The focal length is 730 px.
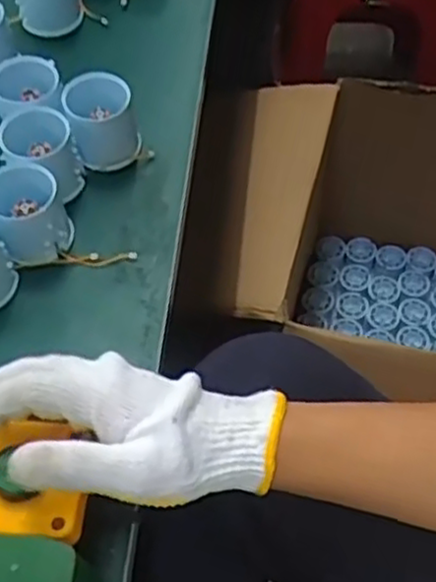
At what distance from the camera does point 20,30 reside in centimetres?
71.3

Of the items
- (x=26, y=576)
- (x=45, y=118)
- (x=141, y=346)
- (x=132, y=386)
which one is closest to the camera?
(x=26, y=576)

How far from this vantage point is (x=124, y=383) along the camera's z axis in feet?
1.319

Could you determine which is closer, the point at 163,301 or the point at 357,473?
the point at 357,473

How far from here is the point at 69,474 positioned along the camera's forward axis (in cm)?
36.6

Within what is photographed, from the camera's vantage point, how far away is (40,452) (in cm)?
36.8

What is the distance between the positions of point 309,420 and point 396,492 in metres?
0.069

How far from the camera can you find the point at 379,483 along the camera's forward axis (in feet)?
1.390

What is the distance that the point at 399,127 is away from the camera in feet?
4.058

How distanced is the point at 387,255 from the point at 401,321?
0.512ft

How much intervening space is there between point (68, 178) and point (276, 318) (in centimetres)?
36.8

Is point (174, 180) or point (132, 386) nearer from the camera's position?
point (132, 386)

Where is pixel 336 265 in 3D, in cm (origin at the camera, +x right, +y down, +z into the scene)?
(22.5, -4.8, 138.7)

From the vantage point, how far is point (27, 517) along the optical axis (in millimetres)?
391

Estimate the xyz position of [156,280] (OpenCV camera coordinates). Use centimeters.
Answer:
(-4.4, -0.7, 55.0)

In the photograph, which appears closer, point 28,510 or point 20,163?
point 28,510

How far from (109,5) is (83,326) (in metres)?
0.357

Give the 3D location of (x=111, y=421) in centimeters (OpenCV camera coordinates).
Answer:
(-5.7, 7.0, 39.2)

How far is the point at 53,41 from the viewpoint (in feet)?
2.330

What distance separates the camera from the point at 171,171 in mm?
610

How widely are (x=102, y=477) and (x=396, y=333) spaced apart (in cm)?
98.9

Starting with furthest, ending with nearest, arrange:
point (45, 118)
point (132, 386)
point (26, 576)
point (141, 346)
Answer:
point (45, 118) → point (141, 346) → point (132, 386) → point (26, 576)

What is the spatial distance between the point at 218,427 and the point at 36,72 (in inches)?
13.74
